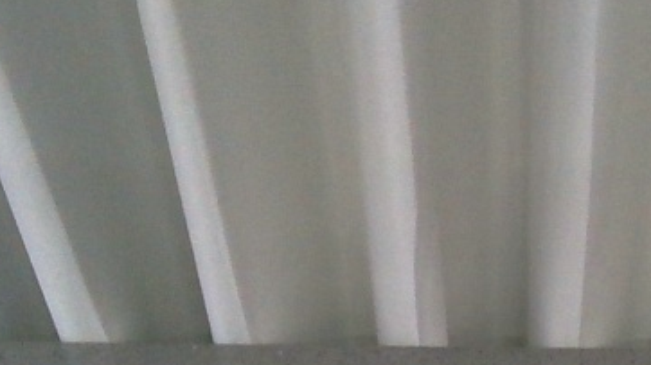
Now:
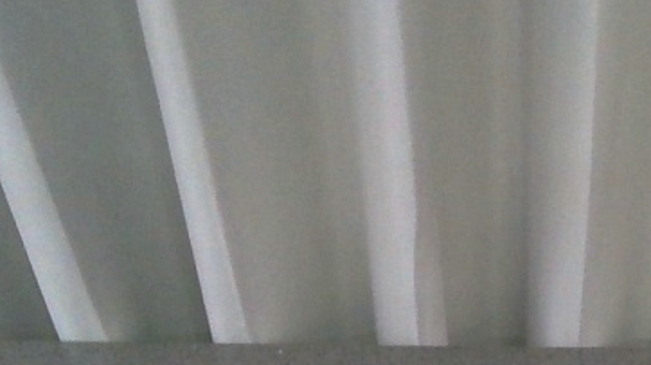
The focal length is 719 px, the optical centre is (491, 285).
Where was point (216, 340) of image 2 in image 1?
[217, 341]
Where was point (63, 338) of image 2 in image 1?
[64, 339]
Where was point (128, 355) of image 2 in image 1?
[128, 355]
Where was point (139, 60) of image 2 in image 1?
[139, 61]
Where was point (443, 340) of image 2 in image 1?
[443, 341]
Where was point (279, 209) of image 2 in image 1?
[279, 210]
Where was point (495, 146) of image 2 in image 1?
[495, 147]
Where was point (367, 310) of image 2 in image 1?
[368, 310]
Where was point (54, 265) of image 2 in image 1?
[55, 266]
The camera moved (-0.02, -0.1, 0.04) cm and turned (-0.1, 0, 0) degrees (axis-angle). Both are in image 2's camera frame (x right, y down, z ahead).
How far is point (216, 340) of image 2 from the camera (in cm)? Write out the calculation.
In image 1: (217, 341)
Lens distortion: small
With the camera's turn undone = (217, 341) rotated by (0.1, 0, 0) degrees = (217, 340)
Shift in x = 217 − 216 = 1 px, too small to triangulate
Depth ≈ 66.3 cm
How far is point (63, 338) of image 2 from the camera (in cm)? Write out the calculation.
In image 1: (64, 339)
Lens distortion: small
With the camera's turn undone = (64, 339) rotated by (0.1, 0, 0) degrees = (64, 338)
Shift in x = 64 − 63 = 1 px, too small to triangulate
Depth ≈ 66.3 cm
